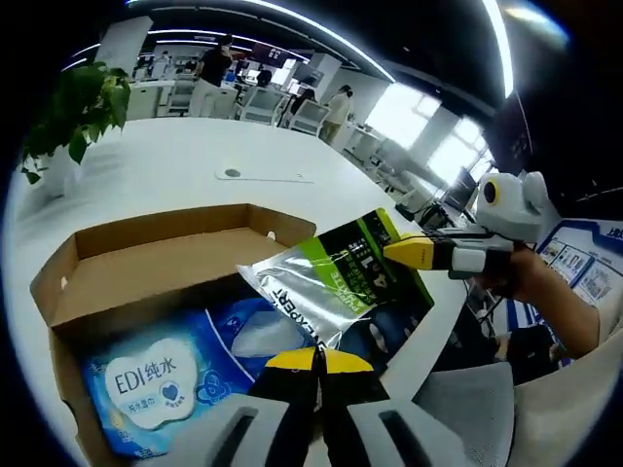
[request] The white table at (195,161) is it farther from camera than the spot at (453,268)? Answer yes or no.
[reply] yes
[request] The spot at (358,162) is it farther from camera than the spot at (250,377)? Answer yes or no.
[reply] yes
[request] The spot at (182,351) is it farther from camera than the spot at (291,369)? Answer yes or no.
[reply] yes
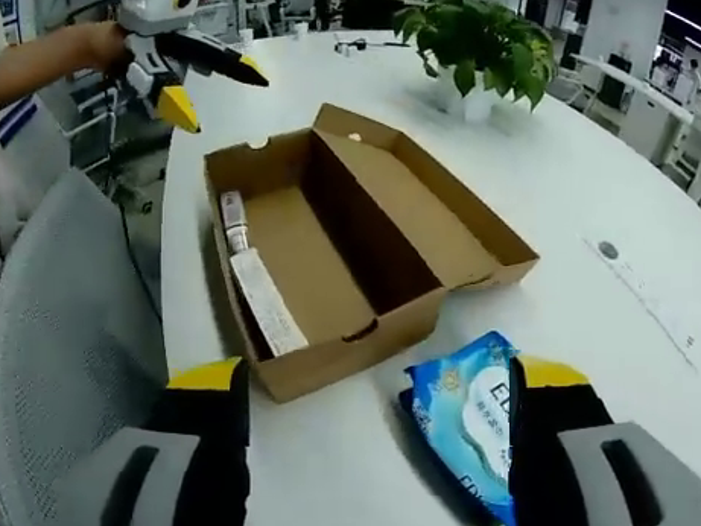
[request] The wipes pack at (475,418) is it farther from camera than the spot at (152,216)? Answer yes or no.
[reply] no
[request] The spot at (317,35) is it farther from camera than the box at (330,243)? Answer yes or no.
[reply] yes
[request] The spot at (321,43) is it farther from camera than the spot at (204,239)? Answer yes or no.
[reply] yes
